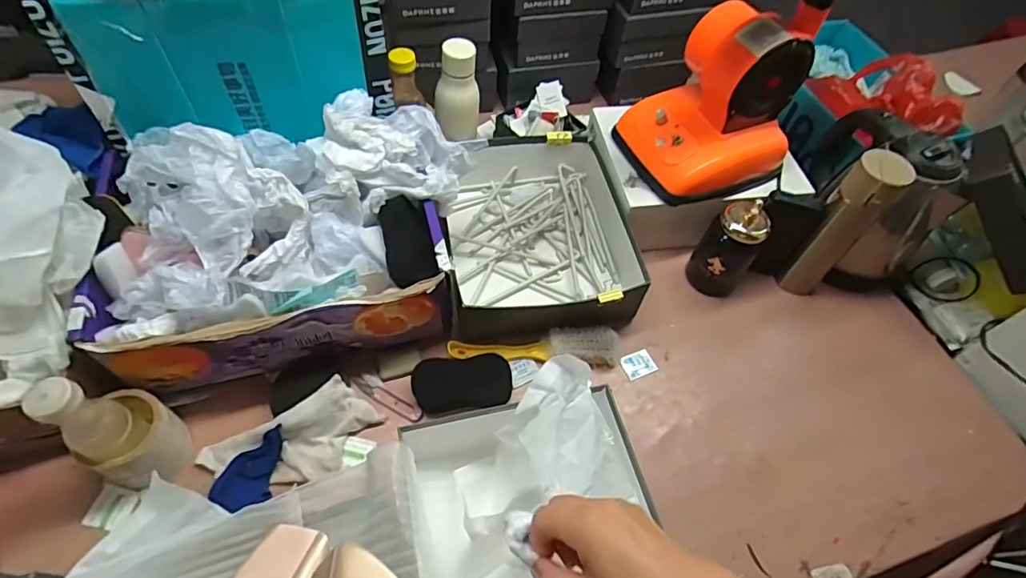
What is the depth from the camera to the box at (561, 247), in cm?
81.9
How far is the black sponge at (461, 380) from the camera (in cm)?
68.6
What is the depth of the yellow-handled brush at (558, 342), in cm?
72.9
